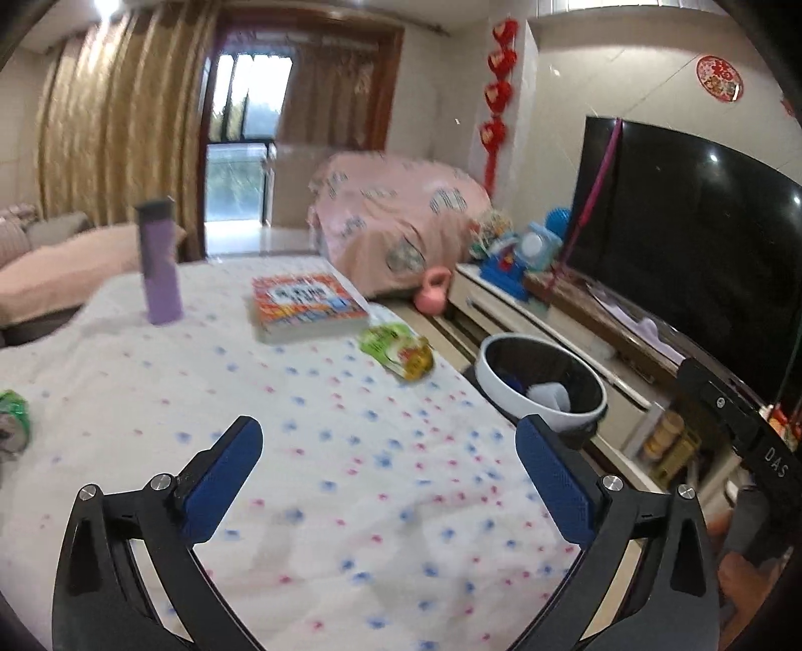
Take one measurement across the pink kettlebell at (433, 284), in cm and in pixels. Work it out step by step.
Real size ~ 26.0 cm
Opposite edges: (428, 315), (436, 267)
Apparent size = sqrt((436 - 428)**2 + (315 - 267)**2) = 49 px
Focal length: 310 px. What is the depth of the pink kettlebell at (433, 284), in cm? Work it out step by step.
Distance = focal length * real size / apparent size = 310 * 26.0 / 49 = 164.5 cm
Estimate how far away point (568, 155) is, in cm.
117.8
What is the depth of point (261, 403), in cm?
30.7
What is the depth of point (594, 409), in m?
0.35
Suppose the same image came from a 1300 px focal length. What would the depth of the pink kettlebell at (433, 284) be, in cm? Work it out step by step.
Distance = focal length * real size / apparent size = 1300 * 26.0 / 49 = 689.8 cm
